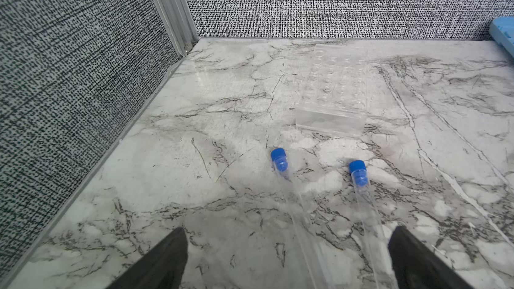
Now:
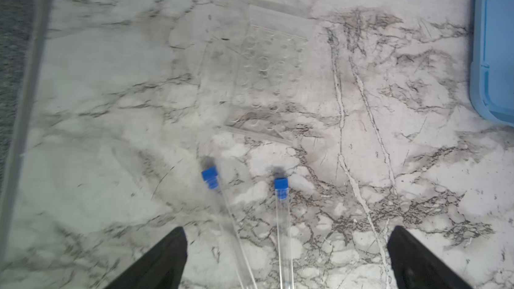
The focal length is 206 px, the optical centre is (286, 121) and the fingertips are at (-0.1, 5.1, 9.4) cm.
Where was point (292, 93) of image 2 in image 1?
[354, 102]
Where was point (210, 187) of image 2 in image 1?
[278, 168]
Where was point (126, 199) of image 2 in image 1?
[191, 181]
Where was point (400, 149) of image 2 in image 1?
[494, 147]
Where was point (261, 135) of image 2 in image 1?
[329, 131]
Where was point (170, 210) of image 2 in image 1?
[232, 194]
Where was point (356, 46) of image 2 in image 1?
[405, 74]
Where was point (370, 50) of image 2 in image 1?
[419, 76]
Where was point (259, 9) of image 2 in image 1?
[320, 59]
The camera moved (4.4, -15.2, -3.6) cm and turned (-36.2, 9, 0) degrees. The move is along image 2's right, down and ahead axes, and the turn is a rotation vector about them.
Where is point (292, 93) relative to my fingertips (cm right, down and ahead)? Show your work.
Same point in image 1: (354, 102)
Lens distortion: small
Without the rotation = (354, 102) rotated by (36.2, -9, 0) degrees = (334, -56)
Parallax in y = -56 - 93 = -149 px
Pixels from centre = -56 - 121 = -177 px
Depth = (focal length * move down - pixels from centre * move ahead) / parallax = (206 * (-15.2) - (-177) * (-3.6)) / (-149) = (-3131.2 - 637.2) / (-149) = -3768.4 / (-149) = 25.3 cm
Right of the camera ~ 0.7 cm
Down from the camera ~ -3.2 cm
From the fingertips = (right, down, depth) - fingertips = (0.7, -3.2, 25.3) - (-0.1, 5.1, 9.4) = (0.8, -8.3, 15.9) cm
Between the fingers? no
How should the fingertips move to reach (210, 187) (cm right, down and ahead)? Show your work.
Same point in image 1: (278, 168)
Lens distortion: small
Without the rotation = (278, 168) rotated by (36.2, -9, 0) degrees = (242, 31)
Parallax in y = 31 - 187 = -156 px
Pixels from centre = 31 - 121 = -90 px
Depth = (focal length * move down - pixels from centre * move ahead) / parallax = (206 * (-15.2) - (-90) * (-3.6)) / (-156) = (-3131.2 - 324) / (-156) = -3455.2 / (-156) = 22.1 cm
Right of the camera ~ -8.2 cm
Down from the camera ~ 6.6 cm
From the fingertips = (right, down, depth) - fingertips = (-8.2, 6.6, 22.1) - (-0.1, 5.1, 9.4) = (-8.1, 1.5, 12.7) cm
Between the fingers? no
